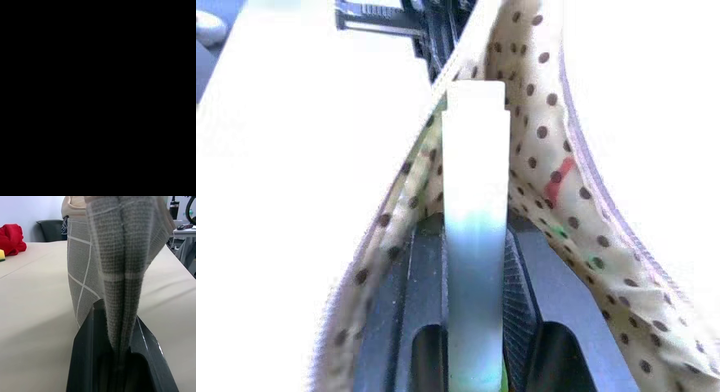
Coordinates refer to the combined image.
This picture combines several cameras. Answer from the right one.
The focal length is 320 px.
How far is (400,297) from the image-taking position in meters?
0.06

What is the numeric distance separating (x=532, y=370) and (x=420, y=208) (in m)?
0.05

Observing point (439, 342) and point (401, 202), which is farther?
point (401, 202)

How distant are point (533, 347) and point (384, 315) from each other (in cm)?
2.9

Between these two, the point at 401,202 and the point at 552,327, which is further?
the point at 401,202

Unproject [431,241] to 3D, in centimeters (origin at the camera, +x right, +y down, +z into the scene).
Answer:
(-0.5, 1.1, 7.5)

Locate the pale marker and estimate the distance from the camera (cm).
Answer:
(475, 246), 7.8 cm

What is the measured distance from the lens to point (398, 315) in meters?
0.06

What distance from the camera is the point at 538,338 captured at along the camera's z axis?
0.196 feet

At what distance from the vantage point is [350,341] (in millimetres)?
75

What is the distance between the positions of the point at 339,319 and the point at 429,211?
0.112 ft

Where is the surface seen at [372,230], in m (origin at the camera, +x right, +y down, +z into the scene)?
(-0.020, 0.008, 0.079)

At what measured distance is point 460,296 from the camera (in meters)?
0.08

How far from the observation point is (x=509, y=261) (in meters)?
0.08

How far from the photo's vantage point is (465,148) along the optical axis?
0.250 feet

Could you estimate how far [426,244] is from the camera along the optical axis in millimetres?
74

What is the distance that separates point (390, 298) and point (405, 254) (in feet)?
0.04

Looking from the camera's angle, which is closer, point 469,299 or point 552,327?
point 552,327
